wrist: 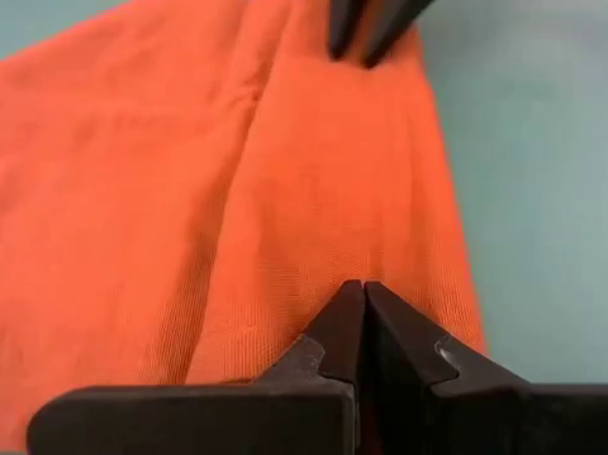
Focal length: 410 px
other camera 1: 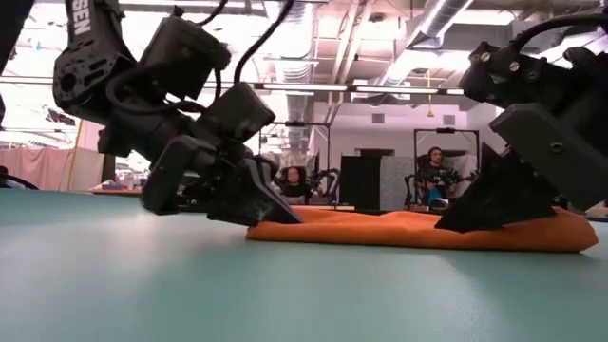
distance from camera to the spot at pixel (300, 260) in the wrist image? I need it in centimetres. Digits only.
13.0
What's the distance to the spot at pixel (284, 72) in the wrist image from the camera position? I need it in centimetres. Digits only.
17.4
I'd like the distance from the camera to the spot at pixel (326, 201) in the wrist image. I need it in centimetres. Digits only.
14.1
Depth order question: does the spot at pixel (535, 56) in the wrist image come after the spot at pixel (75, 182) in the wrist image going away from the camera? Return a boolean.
true
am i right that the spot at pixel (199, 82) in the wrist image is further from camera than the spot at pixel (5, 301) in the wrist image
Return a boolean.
true
